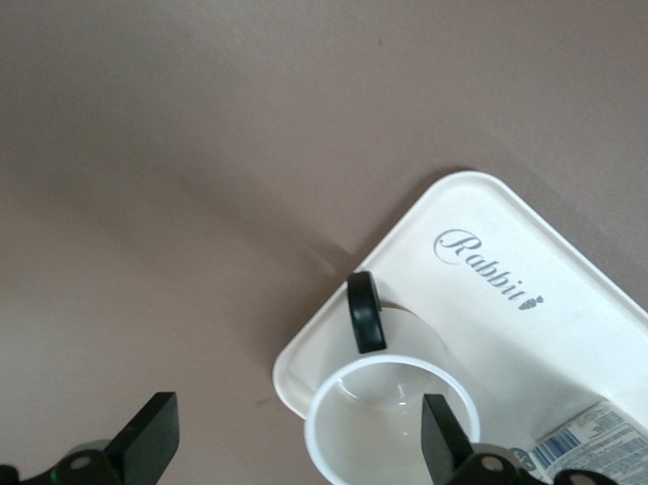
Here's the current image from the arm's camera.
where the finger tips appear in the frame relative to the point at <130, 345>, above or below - Below.
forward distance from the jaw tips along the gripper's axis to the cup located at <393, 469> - 87 millimetres.
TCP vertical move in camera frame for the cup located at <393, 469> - Down.
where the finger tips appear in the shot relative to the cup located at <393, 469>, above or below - Above.
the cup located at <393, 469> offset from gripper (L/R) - Right by 52 millimetres.
